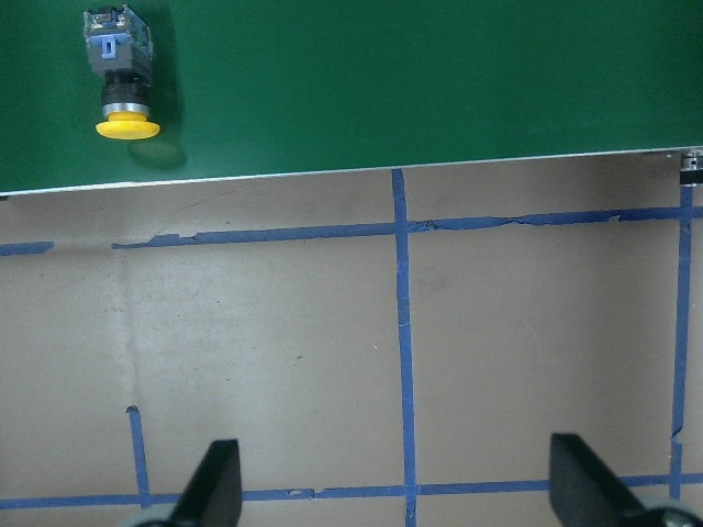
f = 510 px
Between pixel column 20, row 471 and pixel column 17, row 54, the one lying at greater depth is pixel column 20, row 471.
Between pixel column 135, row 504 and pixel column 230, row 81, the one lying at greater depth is pixel column 135, row 504.
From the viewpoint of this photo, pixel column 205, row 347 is 453 millimeters away.
